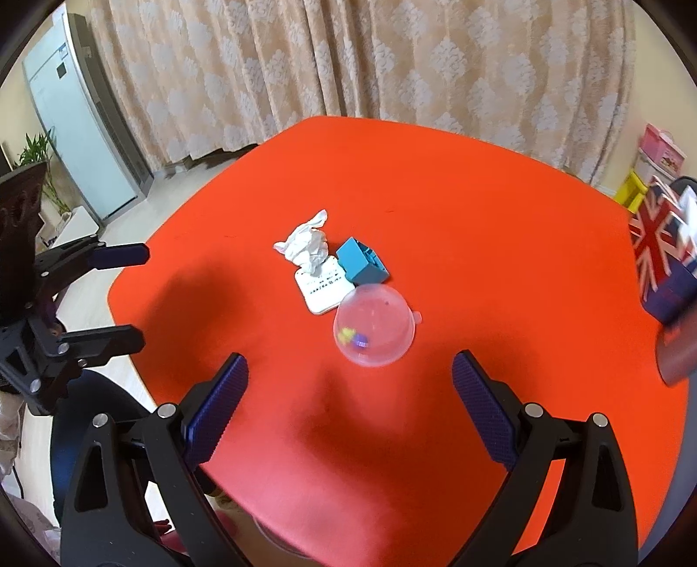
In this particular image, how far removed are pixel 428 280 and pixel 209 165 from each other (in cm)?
183.3

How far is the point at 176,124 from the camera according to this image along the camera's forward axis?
1.15 meters

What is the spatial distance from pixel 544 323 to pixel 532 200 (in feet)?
0.56

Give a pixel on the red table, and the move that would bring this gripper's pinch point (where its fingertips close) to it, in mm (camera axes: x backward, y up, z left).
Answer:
(479, 218), offset (-123, 104, -136)

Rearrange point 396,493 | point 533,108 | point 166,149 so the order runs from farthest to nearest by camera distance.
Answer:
point 166,149 > point 533,108 > point 396,493

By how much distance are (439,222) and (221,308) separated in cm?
22.7

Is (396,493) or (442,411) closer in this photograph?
(396,493)

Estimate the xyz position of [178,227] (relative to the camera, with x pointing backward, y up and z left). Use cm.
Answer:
(-31.9, 7.8, 24.1)

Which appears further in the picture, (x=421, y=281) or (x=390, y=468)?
(x=421, y=281)

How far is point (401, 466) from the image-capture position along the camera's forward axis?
139 mm

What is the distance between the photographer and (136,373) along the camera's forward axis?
0.20 metres

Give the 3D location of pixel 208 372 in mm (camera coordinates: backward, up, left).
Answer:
(-192, -75, 117)

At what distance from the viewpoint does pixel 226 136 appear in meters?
1.20

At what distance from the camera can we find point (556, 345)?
0.16m

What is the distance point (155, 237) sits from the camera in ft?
1.04

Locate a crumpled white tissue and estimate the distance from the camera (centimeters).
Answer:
(307, 244), 20.7 centimeters

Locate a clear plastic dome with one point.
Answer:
[374, 325]

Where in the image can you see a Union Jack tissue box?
(658, 244)

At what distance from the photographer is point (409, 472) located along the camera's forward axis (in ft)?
0.44

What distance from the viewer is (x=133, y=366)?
0.658ft

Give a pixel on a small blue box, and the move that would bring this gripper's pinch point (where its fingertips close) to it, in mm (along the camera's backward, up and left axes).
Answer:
(361, 261), offset (-66, 51, -8)

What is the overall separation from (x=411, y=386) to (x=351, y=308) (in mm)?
71
